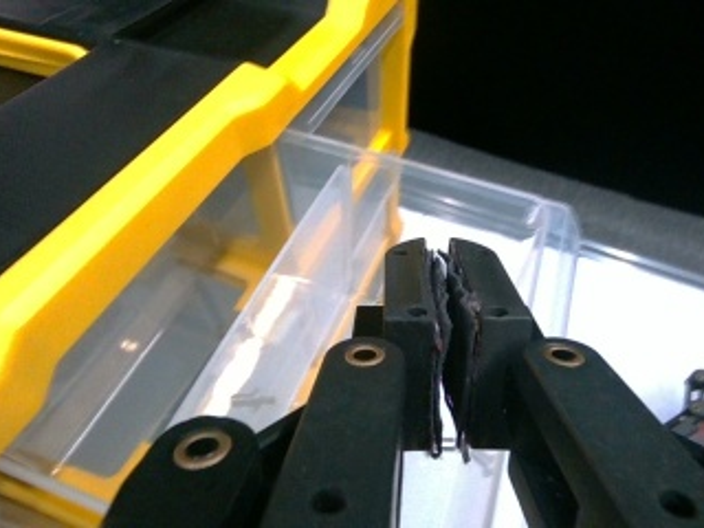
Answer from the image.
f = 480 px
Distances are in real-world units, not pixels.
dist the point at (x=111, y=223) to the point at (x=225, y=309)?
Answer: 116 mm
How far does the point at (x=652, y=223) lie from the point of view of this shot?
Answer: 1232 mm
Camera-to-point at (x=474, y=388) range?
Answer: 81 mm
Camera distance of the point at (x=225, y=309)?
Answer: 223 mm
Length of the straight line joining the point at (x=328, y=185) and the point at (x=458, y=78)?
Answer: 1224 mm
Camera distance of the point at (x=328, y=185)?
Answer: 151 mm
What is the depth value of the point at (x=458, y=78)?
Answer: 1243 mm
